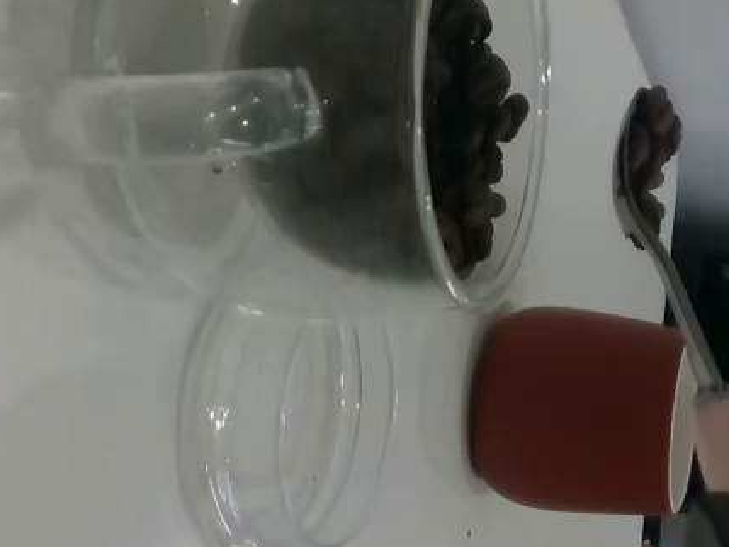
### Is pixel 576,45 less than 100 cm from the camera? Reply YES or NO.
YES

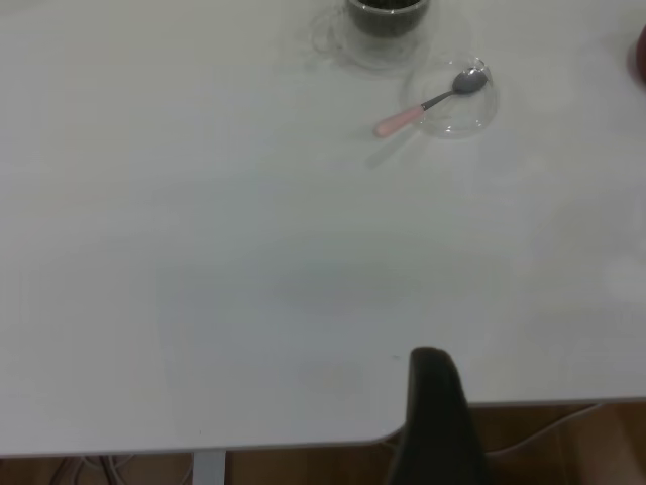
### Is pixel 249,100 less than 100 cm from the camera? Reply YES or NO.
YES

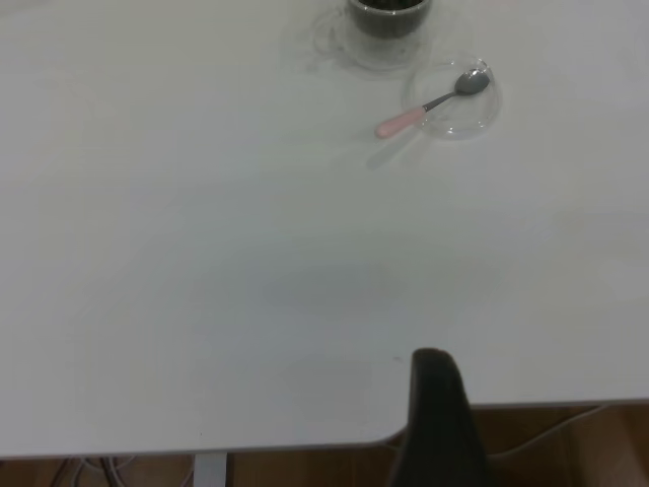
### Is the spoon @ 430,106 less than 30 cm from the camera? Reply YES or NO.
NO

